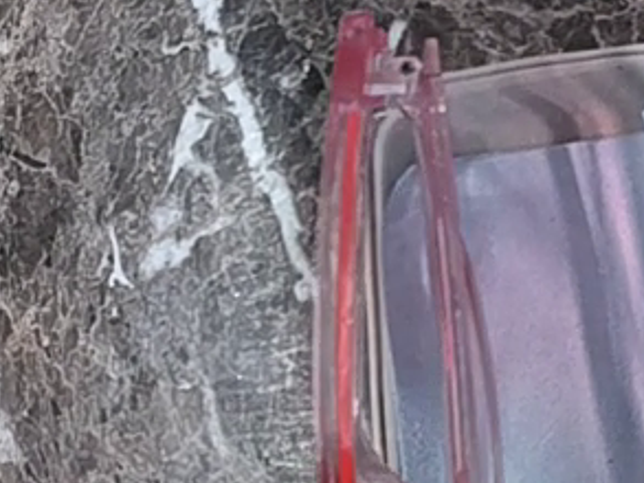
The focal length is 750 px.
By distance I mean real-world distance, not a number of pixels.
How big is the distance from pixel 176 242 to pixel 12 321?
61 millimetres

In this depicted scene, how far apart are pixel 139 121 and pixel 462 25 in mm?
86

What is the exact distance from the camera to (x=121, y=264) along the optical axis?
0.183 m

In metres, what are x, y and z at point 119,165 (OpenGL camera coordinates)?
(-0.053, 0.019, -0.190)

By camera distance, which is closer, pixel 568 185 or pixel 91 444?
pixel 568 185

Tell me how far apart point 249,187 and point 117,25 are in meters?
0.072

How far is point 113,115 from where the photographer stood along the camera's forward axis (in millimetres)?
195

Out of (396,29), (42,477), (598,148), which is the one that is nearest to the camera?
(598,148)

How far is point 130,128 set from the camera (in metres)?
0.191

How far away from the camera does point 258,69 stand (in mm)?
176

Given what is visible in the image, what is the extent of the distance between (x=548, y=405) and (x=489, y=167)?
46 mm

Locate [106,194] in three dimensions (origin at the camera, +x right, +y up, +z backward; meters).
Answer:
(-0.056, 0.012, -0.190)

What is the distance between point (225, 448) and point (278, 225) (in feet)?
0.166

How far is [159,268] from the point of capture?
17.8 cm

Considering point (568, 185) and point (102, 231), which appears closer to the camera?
point (568, 185)

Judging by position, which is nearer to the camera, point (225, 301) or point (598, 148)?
point (598, 148)

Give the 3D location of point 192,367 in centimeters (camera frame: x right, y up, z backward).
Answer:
(-3.0, -2.8, -16.8)

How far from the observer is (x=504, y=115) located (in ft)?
0.442

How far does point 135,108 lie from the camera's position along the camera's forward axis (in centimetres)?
19.2

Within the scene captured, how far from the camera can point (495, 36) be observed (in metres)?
0.151

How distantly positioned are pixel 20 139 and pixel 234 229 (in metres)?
0.085

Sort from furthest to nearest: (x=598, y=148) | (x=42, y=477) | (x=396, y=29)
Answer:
(x=42, y=477) → (x=396, y=29) → (x=598, y=148)

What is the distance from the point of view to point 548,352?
129 mm
